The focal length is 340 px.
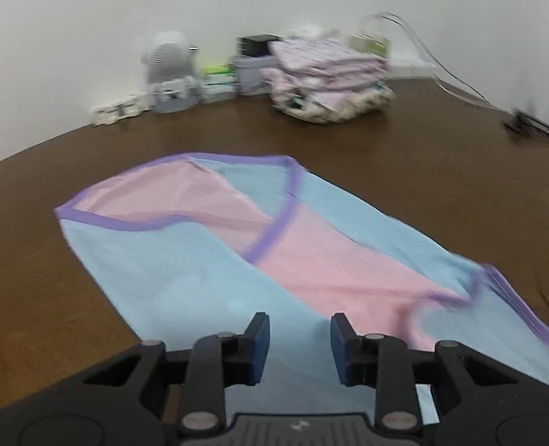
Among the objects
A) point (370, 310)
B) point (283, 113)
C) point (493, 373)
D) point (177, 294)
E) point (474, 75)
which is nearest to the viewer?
point (493, 373)

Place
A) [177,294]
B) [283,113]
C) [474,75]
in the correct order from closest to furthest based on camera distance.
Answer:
[177,294] → [283,113] → [474,75]

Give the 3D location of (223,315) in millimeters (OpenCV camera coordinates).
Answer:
(-32, 57, 203)

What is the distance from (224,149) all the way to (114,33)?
0.321 metres

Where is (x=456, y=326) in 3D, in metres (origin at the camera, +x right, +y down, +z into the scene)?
(0.113, 0.064, 0.185)

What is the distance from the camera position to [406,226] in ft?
0.843

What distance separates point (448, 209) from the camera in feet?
0.925

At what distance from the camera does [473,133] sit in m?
0.416

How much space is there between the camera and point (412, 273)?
0.218 m

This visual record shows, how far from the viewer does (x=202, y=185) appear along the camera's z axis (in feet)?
1.060

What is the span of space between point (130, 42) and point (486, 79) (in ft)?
2.927

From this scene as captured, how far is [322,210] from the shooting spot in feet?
0.918

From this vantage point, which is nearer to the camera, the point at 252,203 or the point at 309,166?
the point at 252,203

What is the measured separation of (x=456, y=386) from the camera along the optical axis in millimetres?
63

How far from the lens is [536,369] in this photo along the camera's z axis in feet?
0.501

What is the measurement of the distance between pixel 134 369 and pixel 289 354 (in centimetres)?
10.8

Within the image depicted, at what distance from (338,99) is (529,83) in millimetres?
930

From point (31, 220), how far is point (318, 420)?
0.382 m

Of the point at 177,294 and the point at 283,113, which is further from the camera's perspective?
the point at 283,113

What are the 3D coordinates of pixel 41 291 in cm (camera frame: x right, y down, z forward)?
(-19.6, 5.4, 23.2)

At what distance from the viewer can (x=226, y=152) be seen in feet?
1.260

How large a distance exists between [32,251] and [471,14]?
3.202 ft

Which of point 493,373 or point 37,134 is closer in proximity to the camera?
point 493,373
